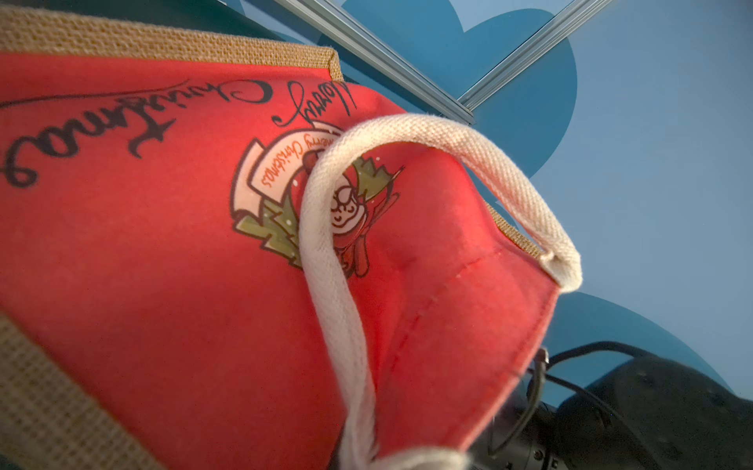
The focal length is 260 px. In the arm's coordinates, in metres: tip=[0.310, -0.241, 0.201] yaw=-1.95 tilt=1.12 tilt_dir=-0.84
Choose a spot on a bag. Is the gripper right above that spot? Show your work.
Bag: pixel (181, 275)
Going straight down, the gripper lands at: (371, 388)
Offset right in the picture ≈ -0.063 m
Offset up in the picture ≈ 0.032 m
Picture right, in the arm's axes = (cos(yaw), sin(yaw)) = (cos(-1.95), sin(-1.95)) = (-0.370, -0.929)
Picture up, in the arm's axes = (-sin(yaw), cos(yaw)) = (0.929, -0.370)
Move = offset right × picture right + offset up × picture up = -0.063 × (-0.370, -0.929) + 0.032 × (0.929, -0.370) = (0.053, 0.047) m
New position = tip + move = (0.310, -0.241) + (0.053, 0.047) = (0.363, -0.194) m
Length of the move = √(0.053² + 0.047²) = 0.071 m
Lined up (within 0.02 m)? 0.071 ≥ 0.02, so no
